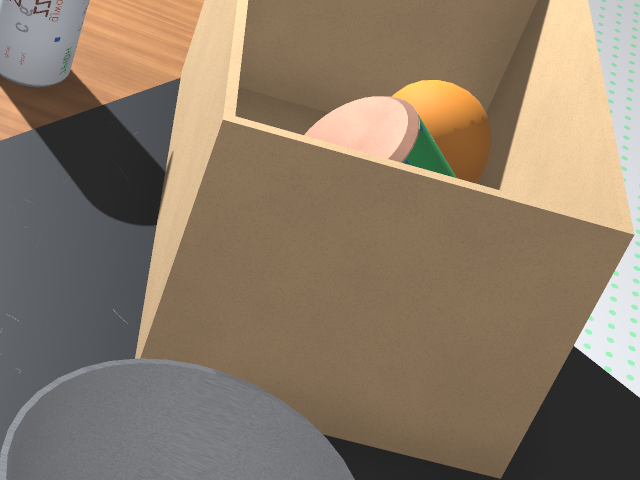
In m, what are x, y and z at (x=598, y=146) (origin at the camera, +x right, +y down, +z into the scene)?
(0.141, -0.047, 0.879)

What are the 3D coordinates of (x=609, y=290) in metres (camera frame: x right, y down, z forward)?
(0.410, 0.072, 2.460)

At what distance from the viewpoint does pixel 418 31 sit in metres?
1.086

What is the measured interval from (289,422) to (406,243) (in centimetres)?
10.0

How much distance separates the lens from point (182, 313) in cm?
84.6

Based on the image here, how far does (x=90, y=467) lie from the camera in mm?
798

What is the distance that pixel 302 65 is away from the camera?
1.103 m

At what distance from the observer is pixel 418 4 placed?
107.4 centimetres

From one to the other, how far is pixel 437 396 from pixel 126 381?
6.58 inches

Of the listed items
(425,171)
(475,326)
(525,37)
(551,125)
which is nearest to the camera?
(425,171)

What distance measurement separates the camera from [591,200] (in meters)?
0.867

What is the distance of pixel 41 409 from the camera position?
766 mm

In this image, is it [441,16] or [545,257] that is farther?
[441,16]

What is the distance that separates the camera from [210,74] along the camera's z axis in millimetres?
900

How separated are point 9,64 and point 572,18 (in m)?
0.333

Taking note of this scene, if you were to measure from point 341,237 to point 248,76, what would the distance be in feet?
1.038

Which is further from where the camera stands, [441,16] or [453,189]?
[441,16]

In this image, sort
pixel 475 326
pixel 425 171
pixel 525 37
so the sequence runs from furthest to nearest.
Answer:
pixel 525 37 → pixel 475 326 → pixel 425 171

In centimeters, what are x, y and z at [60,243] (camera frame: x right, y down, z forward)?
(-14.1, 0.2, 94.4)

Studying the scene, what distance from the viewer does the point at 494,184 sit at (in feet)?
3.461

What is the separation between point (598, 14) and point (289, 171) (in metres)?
2.412

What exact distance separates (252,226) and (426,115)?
0.151 m

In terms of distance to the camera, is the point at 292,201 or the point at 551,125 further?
the point at 551,125
